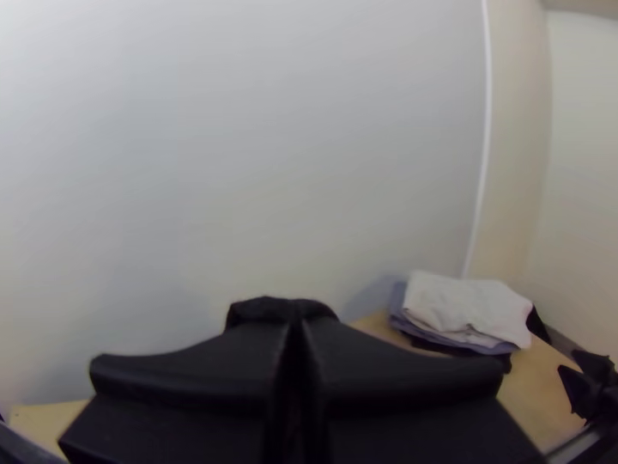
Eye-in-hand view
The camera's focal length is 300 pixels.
distance from camera to the surface at (x=451, y=269) (mm) = 980
the surface at (x=468, y=120) camera depth (mm) = 779
farther target (the surface at (x=506, y=265), the surface at (x=64, y=261)) = surface at (x=506, y=265)
farther from camera (the surface at (x=487, y=70) vs the surface at (x=94, y=33)) = surface at (x=487, y=70)
3D distance between the surface at (x=146, y=199) and the surface at (x=451, y=269) (mm) = 972
camera depth of the surface at (x=146, y=199) (mm) = 431
